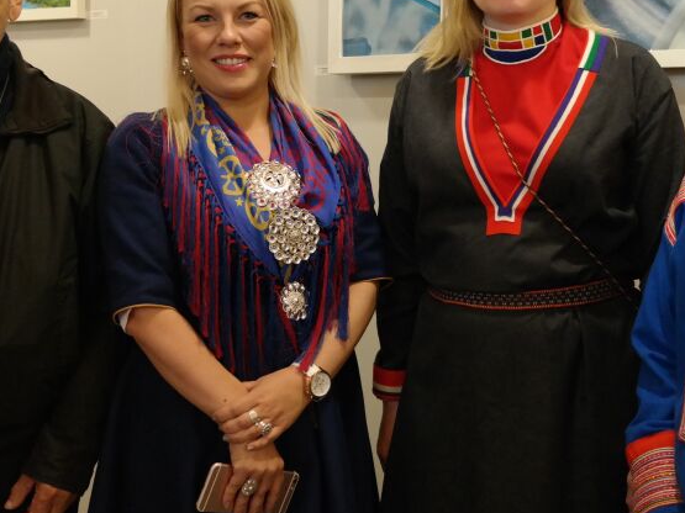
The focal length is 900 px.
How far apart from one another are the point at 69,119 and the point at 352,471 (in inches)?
33.8

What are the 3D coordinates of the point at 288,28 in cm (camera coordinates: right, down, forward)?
(-10, -43, 169)

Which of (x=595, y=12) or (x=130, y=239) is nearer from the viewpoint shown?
(x=130, y=239)

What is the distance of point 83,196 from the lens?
1720 mm

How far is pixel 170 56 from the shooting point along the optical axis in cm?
169

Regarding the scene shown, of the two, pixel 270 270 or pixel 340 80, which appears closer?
pixel 270 270

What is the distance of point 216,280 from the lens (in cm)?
157

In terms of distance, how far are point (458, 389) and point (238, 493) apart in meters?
0.42

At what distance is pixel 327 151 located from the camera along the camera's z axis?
66.3 inches

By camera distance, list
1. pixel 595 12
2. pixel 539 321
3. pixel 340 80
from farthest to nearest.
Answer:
pixel 340 80
pixel 595 12
pixel 539 321

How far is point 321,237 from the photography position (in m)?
1.62

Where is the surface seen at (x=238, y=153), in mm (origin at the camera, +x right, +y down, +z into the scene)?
(-187, -187, 1631)

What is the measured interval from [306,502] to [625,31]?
1187 mm

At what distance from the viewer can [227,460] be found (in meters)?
1.65

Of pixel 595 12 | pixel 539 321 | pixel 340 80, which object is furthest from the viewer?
pixel 340 80

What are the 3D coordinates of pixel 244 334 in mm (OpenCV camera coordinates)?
(-170, 137, 1598)

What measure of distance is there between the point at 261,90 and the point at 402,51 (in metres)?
0.69

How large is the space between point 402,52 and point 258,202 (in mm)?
872

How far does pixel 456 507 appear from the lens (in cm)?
161

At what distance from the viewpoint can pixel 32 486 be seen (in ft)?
5.62

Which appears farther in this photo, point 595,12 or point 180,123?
point 595,12

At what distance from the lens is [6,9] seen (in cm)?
176

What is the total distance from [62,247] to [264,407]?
482 mm
